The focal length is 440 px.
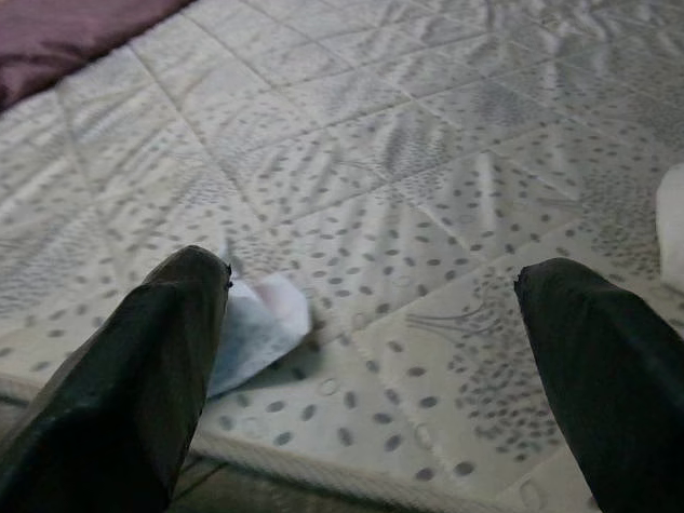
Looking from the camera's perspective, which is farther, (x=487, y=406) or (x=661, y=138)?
(x=661, y=138)

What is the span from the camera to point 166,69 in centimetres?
51.8

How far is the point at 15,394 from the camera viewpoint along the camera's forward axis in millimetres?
234

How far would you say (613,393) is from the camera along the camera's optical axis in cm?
6.9

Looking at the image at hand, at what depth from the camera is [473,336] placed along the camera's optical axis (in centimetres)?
24.5

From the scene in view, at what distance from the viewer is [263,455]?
20.6 centimetres

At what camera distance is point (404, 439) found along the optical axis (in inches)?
8.21

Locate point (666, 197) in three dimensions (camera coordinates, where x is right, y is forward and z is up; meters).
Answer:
(0.208, 0.283, 0.038)

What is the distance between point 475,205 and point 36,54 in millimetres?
513

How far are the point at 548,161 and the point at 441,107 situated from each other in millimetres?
119

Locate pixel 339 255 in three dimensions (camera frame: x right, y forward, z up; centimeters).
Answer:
(-0.2, 29.1, 0.1)

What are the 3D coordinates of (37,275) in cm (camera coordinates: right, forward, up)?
(-20.2, 29.0, -1.3)

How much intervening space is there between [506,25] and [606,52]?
0.438 ft

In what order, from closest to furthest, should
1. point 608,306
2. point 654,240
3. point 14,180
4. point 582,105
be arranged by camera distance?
point 608,306
point 654,240
point 14,180
point 582,105

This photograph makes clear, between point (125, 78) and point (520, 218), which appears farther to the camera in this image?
point (125, 78)

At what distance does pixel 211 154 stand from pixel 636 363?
370 millimetres

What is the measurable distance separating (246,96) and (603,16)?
1.667 ft

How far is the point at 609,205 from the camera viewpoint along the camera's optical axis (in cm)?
32.1

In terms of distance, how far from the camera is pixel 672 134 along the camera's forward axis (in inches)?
15.29

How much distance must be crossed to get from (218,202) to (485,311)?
0.207m

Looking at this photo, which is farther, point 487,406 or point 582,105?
point 582,105

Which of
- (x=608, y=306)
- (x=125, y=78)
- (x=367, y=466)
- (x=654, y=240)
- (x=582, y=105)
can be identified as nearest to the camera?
(x=608, y=306)

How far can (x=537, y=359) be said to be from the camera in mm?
96
